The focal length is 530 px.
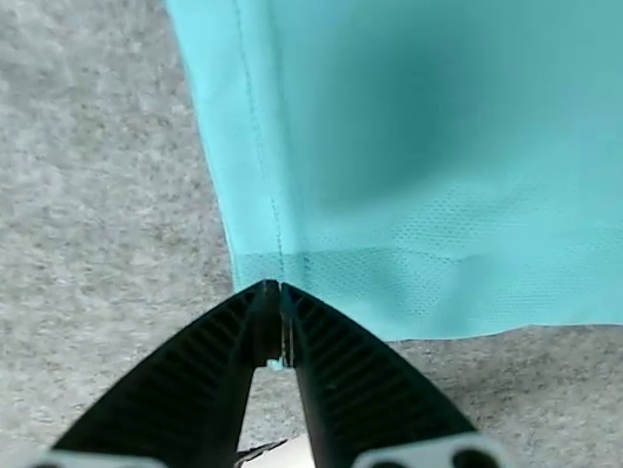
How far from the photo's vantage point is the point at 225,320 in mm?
115

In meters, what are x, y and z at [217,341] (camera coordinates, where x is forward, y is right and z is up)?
(0.108, -0.019, -0.021)

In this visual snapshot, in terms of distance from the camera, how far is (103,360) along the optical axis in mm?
192

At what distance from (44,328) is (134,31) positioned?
0.363 feet

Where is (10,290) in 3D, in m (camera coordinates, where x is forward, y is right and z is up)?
(0.164, -0.093, -0.017)

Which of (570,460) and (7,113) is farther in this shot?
(570,460)

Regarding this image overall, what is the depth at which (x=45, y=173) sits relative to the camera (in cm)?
13.6

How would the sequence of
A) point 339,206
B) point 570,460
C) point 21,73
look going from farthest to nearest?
1. point 570,460
2. point 339,206
3. point 21,73

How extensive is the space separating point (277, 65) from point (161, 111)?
31mm

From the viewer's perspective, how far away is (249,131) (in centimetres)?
12.8

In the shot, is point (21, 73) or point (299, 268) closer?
point (21, 73)

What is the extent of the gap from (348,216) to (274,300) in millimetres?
35

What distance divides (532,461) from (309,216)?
20.5 cm

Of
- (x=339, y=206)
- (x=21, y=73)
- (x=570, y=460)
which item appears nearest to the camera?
(x=21, y=73)

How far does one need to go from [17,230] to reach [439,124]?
0.117m

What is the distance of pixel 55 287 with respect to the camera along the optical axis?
16.5 centimetres

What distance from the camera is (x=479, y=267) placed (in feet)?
0.534

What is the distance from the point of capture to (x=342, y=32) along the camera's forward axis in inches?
4.44

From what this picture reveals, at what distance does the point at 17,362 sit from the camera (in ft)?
0.622

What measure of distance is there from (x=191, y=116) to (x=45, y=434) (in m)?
0.167

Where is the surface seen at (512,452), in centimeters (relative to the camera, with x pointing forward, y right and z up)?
(26.3, 9.6, -10.3)

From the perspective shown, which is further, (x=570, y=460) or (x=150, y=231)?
(x=570, y=460)

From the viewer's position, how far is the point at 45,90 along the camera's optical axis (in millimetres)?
121
